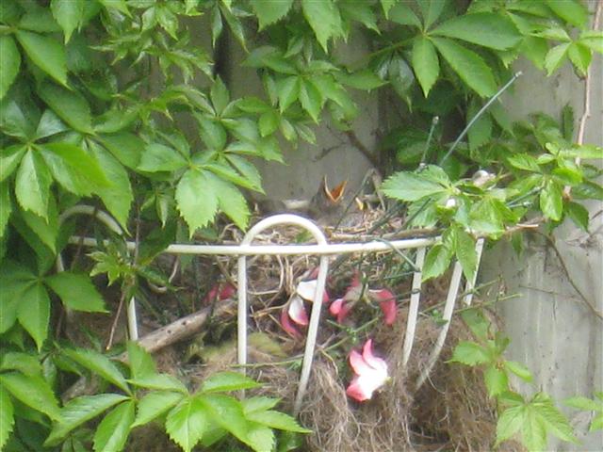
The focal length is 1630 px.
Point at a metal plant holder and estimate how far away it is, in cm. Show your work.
Pixel: (320, 284)
Edges: (72, 243), (467, 303)
Span in pixels = √((467 − 72)² + (303 − 243)²) = 400 px
True span ≈ 34.2 cm
Distance from the camera = focal length × true span / span in pixels = 1630 × 34.2 / 400 = 139.4 cm
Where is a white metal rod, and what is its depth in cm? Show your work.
Pixel: (278, 248)
Edges: (69, 242), (436, 239)
Span in pixels = √((436 − 69)² + (242 − 239)²) = 367 px
True span ≈ 31.1 cm
Distance from the camera = focal length × true span / span in pixels = 1630 × 31.1 / 367 = 138.1 cm
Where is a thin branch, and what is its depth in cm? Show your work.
Pixel: (570, 277)
Edges: (539, 231), (599, 319)
Span in pixels = √((599 − 539)² + (319 − 231)²) = 107 px
True span ≈ 10.8 cm
Distance from the camera = focal length × true span / span in pixels = 1630 × 10.8 / 107 = 164.5 cm
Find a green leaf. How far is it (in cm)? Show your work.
Pixel: (481, 30)
Edges: (432, 30), (520, 35)
Span in pixels = √((520 − 432)² + (35 − 30)²) = 88 px
True span ≈ 8.1 cm
Distance from the camera = focal length × true span / span in pixels = 1630 × 8.1 / 88 = 150.0 cm
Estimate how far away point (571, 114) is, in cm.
162.2
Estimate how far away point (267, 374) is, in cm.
142.7
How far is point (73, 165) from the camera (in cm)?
128.9
